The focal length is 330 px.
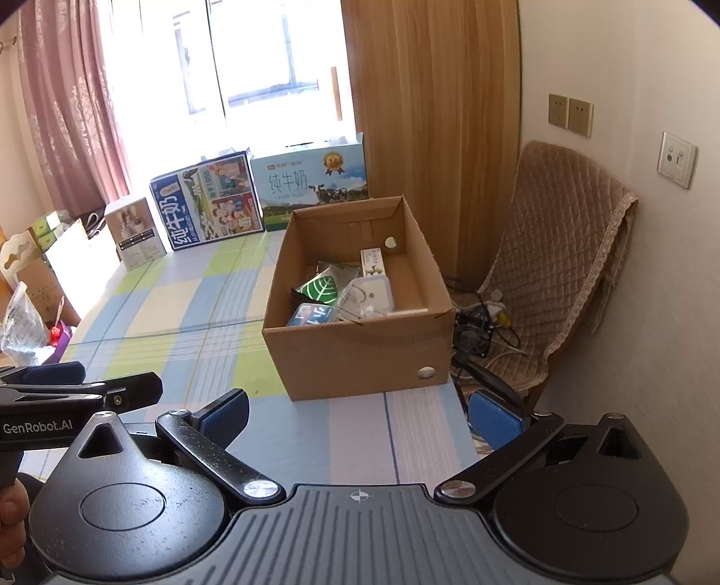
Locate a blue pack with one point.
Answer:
[311, 315]

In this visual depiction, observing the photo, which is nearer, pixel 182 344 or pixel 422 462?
pixel 422 462

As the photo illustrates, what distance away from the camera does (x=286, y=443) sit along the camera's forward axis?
388 mm

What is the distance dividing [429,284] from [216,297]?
1.406 ft

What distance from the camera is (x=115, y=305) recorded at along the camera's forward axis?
676 millimetres

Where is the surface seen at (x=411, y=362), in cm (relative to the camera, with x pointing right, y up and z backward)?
(6.3, -6.1, -39.7)

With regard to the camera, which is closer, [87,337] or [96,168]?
[87,337]

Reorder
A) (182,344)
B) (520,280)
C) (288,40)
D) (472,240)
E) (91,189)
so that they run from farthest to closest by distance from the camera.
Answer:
(288,40) → (91,189) → (472,240) → (520,280) → (182,344)

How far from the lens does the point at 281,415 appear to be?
1.387 ft

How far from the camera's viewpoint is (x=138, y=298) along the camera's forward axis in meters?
0.69

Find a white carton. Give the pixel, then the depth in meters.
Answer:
(372,262), 0.625 meters

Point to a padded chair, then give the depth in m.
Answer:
[567,252], 0.672 m

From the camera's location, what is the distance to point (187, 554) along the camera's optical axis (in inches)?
1.43

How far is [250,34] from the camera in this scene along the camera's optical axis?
7.054 ft

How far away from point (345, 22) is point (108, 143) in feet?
4.84

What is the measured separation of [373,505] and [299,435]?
372 mm

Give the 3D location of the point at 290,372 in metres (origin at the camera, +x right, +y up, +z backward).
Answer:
(-0.083, -0.074, -0.399)

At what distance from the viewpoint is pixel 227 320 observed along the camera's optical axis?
591 mm

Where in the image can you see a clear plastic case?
[367, 295]

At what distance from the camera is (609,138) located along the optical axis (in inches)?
19.88

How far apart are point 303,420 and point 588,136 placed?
2.709 feet

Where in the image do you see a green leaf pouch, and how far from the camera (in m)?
[321,288], 0.520 m
